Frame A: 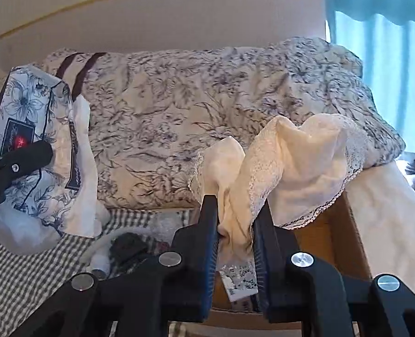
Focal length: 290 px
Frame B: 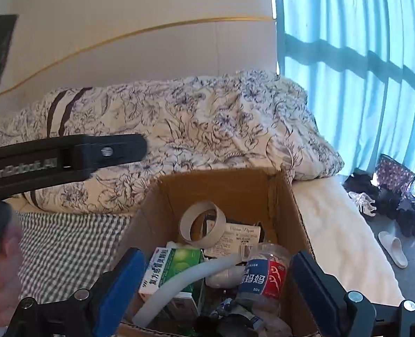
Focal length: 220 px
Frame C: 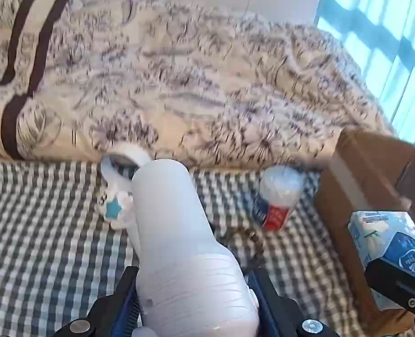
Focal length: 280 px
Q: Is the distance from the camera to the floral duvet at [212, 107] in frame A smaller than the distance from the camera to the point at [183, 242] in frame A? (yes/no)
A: No.
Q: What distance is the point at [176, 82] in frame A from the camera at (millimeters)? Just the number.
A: 875
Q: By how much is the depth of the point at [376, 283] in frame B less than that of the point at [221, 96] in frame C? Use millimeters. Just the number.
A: 302
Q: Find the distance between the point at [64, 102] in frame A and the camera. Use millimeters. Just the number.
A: 193
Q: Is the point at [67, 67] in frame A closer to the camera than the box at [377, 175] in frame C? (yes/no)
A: No.
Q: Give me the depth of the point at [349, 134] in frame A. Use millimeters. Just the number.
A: 112
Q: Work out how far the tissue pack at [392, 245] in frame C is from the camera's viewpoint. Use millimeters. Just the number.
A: 144
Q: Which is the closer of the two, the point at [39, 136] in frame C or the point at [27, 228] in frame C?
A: point at [27, 228] in frame C
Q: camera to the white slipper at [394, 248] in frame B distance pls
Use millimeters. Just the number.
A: 835
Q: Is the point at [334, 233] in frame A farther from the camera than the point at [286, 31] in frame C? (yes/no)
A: No.
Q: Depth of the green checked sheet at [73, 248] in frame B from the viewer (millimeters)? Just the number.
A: 441
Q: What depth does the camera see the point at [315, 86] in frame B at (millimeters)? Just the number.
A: 1159
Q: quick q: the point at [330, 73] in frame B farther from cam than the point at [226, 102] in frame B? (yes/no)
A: Yes.
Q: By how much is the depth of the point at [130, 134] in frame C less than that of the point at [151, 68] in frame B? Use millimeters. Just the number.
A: 687
